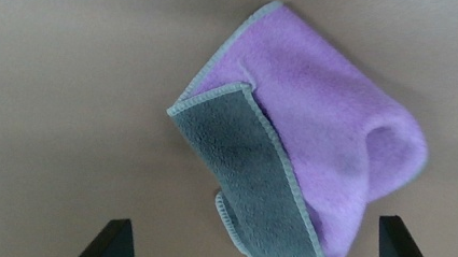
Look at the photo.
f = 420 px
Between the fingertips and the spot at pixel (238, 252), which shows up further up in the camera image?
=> the fingertips
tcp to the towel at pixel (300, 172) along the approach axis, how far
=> 9cm
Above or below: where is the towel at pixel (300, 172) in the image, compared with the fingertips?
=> above
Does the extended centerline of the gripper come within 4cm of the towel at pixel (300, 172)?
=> yes
